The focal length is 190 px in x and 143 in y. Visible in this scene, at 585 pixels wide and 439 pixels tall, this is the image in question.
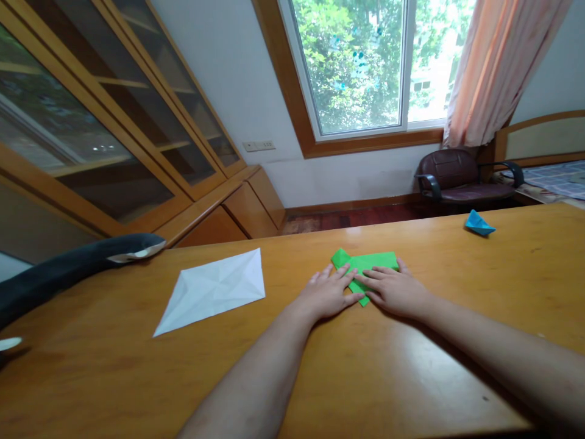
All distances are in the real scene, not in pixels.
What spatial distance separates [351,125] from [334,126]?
61.6cm

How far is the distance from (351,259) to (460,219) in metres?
0.38

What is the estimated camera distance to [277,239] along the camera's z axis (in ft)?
2.08

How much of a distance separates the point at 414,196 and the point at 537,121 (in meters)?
1.13

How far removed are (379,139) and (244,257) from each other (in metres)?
1.57

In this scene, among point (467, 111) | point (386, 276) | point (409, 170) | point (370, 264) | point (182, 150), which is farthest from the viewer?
point (182, 150)

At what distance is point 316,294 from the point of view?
349 millimetres

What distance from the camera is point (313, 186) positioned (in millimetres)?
1809

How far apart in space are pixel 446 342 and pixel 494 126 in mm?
1904

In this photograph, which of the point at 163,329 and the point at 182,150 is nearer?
the point at 163,329

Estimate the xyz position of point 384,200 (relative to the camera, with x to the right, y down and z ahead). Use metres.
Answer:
(0.922, -0.255, 1.772)

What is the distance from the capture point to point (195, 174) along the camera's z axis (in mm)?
1800

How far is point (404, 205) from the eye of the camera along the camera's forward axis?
170.0 cm

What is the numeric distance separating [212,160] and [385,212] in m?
1.48

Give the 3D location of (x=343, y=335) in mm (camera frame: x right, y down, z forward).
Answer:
(86, 265, 316)

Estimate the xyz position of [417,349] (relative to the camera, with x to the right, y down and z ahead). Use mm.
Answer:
(185, 264, 251)

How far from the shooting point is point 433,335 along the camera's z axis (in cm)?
25.0

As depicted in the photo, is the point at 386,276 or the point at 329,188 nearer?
the point at 386,276

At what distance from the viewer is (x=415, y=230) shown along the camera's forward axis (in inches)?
18.96

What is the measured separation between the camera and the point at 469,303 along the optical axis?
0.902 feet

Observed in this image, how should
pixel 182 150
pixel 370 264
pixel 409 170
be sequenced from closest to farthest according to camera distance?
1. pixel 370 264
2. pixel 409 170
3. pixel 182 150

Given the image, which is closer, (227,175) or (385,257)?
(385,257)

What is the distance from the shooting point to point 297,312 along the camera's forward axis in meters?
0.31
